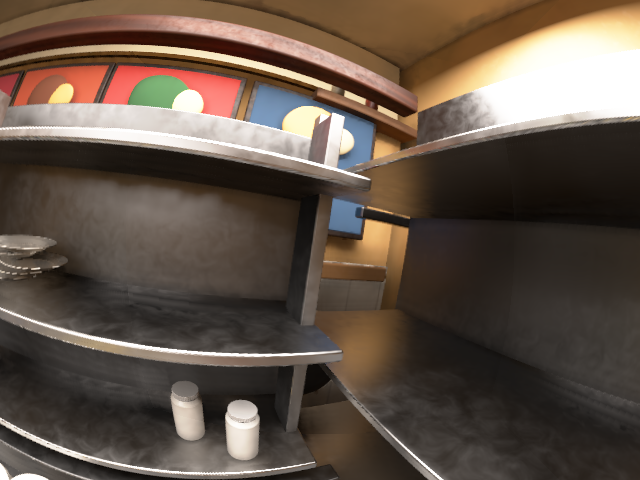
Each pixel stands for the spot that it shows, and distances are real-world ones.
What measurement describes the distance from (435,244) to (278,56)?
3.555 feet

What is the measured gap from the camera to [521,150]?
0.769ft

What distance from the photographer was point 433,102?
1247 mm

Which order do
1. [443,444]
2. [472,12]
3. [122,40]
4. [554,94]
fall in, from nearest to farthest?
[443,444] → [554,94] → [122,40] → [472,12]

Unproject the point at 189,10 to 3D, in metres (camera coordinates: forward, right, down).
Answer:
(0.867, -0.776, -1.365)

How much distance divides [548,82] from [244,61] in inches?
56.12

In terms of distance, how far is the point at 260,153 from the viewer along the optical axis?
395 millimetres

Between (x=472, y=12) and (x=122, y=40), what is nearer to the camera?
(x=122, y=40)

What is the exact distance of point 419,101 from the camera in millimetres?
1361

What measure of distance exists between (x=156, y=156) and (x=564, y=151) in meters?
0.64

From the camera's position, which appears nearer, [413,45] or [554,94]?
[554,94]

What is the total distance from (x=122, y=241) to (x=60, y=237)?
259mm

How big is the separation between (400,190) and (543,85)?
2.458ft

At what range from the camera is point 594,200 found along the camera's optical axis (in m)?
0.26

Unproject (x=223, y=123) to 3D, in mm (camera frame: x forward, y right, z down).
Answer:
(689, -308, -372)

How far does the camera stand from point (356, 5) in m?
0.96

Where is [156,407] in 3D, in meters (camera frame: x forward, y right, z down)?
(0.559, -0.540, 0.554)

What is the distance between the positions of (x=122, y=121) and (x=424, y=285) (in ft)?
4.38

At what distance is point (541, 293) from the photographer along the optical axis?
0.55 m

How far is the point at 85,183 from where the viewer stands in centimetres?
51.6

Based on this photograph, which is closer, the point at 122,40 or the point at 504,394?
the point at 504,394

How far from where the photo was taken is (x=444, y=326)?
0.89 meters

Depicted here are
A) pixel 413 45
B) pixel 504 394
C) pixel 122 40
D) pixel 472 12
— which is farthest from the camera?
pixel 413 45
